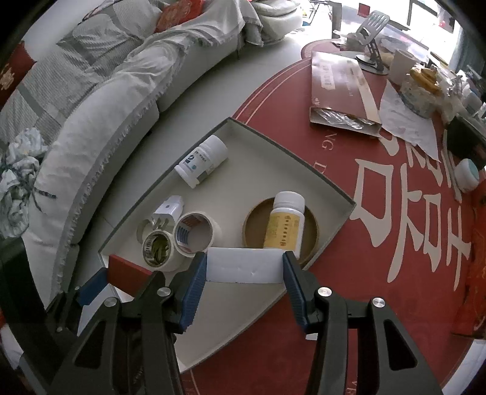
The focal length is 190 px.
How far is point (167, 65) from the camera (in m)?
0.611
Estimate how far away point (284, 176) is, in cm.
23.1
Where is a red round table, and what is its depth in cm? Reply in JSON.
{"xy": [334, 158], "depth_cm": 23.4}
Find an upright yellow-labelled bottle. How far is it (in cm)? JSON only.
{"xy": [284, 226], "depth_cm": 15.9}
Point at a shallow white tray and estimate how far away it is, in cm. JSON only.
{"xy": [272, 145], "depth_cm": 22.1}
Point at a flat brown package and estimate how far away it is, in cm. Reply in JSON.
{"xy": [340, 88], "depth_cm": 25.8}
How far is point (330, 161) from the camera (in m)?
0.233
